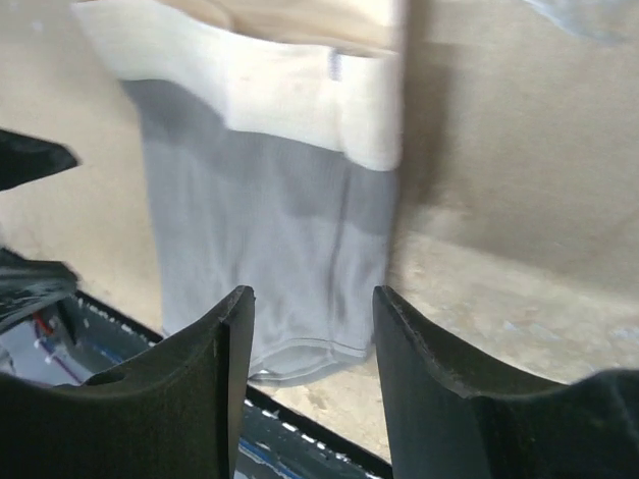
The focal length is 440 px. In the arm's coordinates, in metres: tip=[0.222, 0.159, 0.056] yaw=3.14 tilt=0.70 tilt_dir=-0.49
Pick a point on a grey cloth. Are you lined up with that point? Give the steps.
Grey cloth: pixel (272, 213)
Spot straight below the gripper: (375, 240)
Error right in the image ≈ -0.052 m
Error up in the image ≈ -0.003 m
Image right, in the arm's axes = (cos(yaw), sin(yaw)) = (cos(3.14), sin(3.14)) = (-1.000, 0.002)
Image up, in the arm's axes = (-sin(yaw), cos(yaw)) = (-0.002, -1.000)
Move = error right × image right + error up × image up = -0.052 × (-1.000, 0.002) + (-0.003) × (-0.002, -1.000) = (0.052, 0.003) m
Target = tip + move = (0.222, 0.159) + (0.052, 0.003) = (0.274, 0.162) m
Length of the move = √(0.052² + 0.003²) = 0.052 m
Lined up (within 0.02 m)? 0.052 ≥ 0.02, so no
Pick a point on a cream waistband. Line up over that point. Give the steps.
Cream waistband: pixel (311, 94)
Spot straight below the gripper: (375, 240)
Error right in the image ≈ -0.015 m
Error up in the image ≈ 0.060 m
Image right, in the arm's axes = (cos(yaw), sin(yaw)) = (cos(3.14), sin(3.14)) = (-1.000, 0.002)
Image up, in the arm's axes = (-sin(yaw), cos(yaw)) = (-0.002, -1.000)
Move = error right × image right + error up × image up = -0.015 × (-1.000, 0.002) + 0.060 × (-0.002, -1.000) = (0.015, -0.060) m
Target = tip + move = (0.222, 0.159) + (0.015, -0.060) = (0.237, 0.099) m
Length of the move = √(0.015² + (-0.060)²) = 0.062 m
Lined up before the move (within 0.02 m)? 0.062 ≥ 0.02, so no
